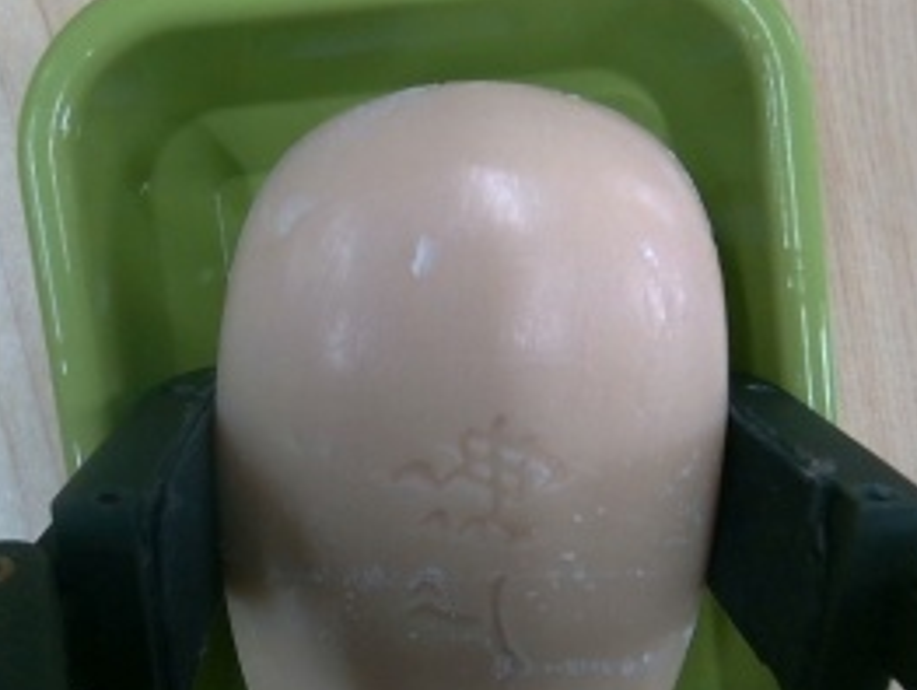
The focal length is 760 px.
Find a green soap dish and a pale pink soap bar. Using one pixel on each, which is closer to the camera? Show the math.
Green soap dish: at (197, 68), depth ≈ 9.6 cm
Pale pink soap bar: at (470, 408), depth ≈ 7.3 cm
Depths: 7.3 < 9.6
Closer to the camera: pale pink soap bar
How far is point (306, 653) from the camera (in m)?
0.084
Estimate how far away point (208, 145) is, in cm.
10.8
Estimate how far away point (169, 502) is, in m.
0.071
